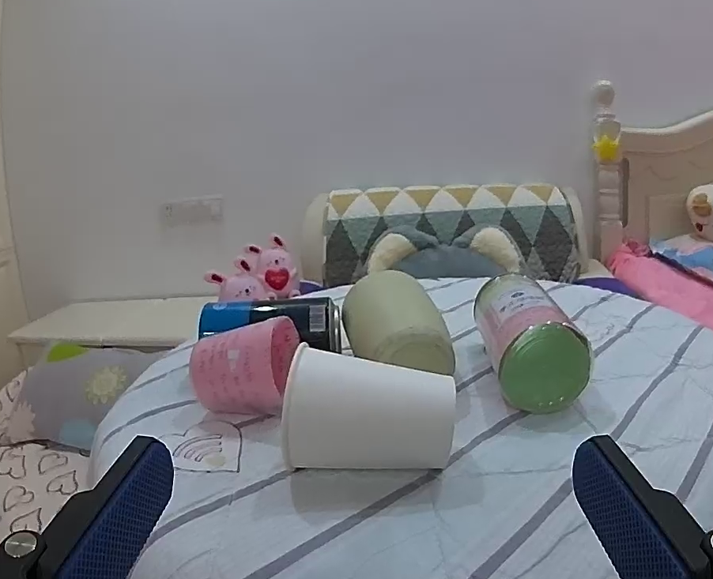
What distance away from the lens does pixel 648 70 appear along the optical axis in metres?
1.17

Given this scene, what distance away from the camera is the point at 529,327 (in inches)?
11.79

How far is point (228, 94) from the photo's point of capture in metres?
1.42

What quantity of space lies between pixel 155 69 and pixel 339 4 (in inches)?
25.76

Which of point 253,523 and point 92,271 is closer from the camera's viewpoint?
point 253,523

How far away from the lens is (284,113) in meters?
1.41

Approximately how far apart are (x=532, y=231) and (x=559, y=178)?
263 mm

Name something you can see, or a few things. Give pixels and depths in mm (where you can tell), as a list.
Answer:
- round striped table (460, 570): 184 mm
- green-lidded jar (531, 345): 298 mm
- dark blue can (304, 318)
- pale green cup (401, 329): 331 mm
- pink cup (243, 369): 313 mm
- white paper cup (369, 412): 240 mm

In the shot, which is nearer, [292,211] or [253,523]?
[253,523]

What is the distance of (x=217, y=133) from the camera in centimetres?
146.7

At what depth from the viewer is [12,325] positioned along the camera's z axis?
67.00 inches

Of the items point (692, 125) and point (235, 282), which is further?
point (692, 125)

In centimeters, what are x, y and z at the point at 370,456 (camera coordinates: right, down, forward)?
(0.7, 8.7, 24.3)

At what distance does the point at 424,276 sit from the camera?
1102mm

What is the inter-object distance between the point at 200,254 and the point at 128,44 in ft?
2.66

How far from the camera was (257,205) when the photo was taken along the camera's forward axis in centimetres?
151.1

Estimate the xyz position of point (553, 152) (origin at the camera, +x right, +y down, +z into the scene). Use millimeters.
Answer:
(572, -404, 1303)

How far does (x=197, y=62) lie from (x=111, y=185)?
1.782 feet
